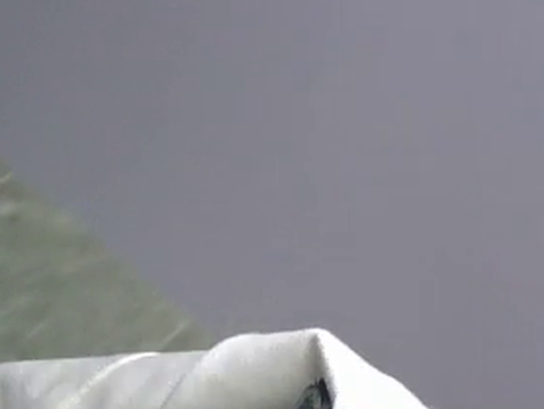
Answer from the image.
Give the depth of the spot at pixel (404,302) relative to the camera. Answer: 77.1 cm
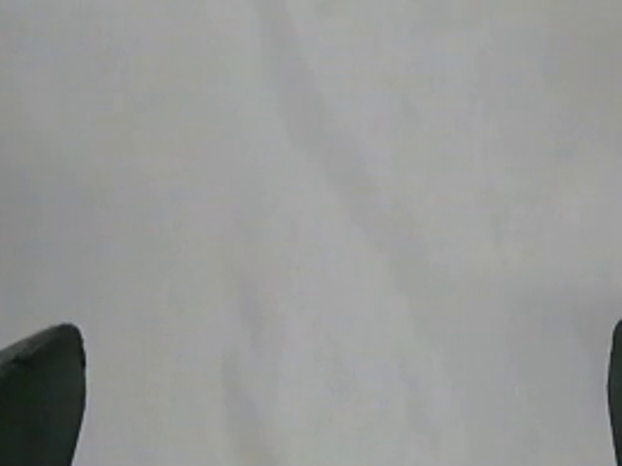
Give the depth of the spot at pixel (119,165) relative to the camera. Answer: 34.1 cm
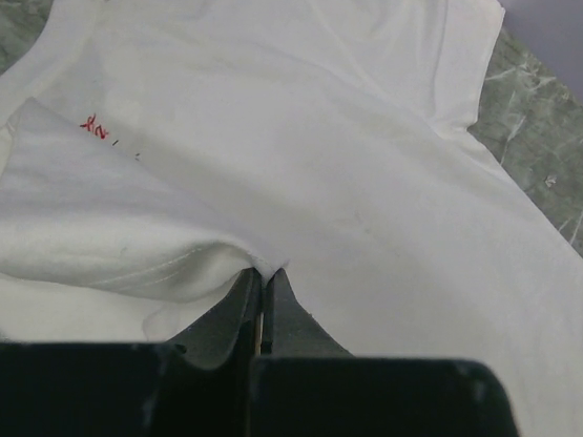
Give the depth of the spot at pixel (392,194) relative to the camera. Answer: 34.4 cm
